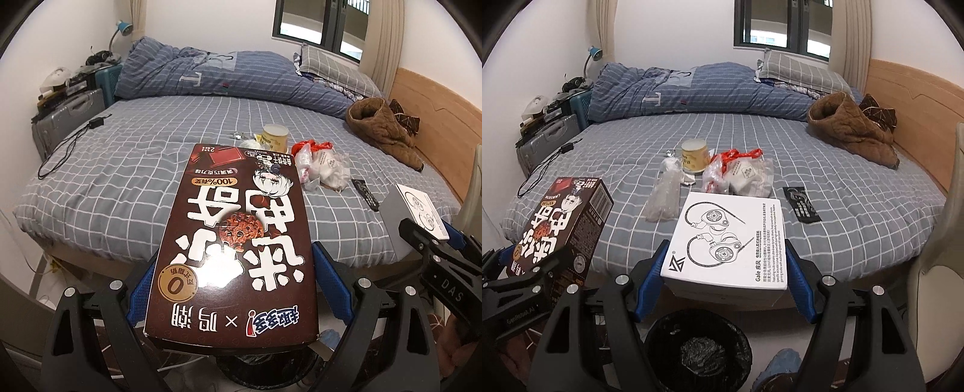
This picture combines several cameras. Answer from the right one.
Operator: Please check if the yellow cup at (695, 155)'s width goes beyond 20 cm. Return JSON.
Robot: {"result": false}
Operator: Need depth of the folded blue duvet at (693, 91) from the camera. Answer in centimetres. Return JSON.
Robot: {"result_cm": 90.2}
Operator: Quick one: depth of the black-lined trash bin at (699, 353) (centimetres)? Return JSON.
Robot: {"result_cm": 45.4}
